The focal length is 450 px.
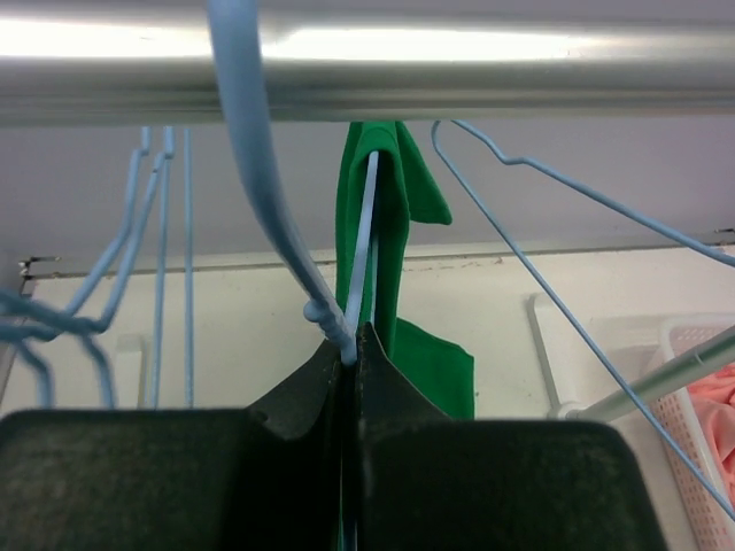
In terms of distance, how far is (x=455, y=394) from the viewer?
57.1 cm

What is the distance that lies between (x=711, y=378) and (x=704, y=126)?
1.029 feet

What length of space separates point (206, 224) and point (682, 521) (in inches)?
27.24

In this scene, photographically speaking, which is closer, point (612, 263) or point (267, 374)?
point (267, 374)

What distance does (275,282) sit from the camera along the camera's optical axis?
634 mm

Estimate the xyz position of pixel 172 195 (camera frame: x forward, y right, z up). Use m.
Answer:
(0.547, -0.248, 0.102)

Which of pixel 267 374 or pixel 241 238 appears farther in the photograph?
pixel 241 238

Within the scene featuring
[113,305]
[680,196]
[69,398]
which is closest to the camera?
[69,398]

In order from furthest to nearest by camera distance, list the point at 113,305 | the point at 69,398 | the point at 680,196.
the point at 680,196 → the point at 113,305 → the point at 69,398

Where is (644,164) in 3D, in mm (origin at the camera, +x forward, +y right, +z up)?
(605, 368, 156)

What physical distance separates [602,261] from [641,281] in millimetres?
66

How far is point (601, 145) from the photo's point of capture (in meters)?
0.561

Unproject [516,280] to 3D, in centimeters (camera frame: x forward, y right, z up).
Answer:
(67.8, 21.4, -0.2)

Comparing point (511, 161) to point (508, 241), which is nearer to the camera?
point (511, 161)

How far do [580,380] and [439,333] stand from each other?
0.658 ft

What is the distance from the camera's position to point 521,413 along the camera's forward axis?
0.573 metres

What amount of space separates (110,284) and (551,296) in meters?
0.620

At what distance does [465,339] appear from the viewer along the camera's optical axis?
61.8cm

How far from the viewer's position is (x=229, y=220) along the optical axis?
59.2 centimetres

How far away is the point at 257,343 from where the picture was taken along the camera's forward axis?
58.4 centimetres

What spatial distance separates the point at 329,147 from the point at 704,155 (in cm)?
51.2

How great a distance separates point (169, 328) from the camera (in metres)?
0.582

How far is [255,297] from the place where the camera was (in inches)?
24.35
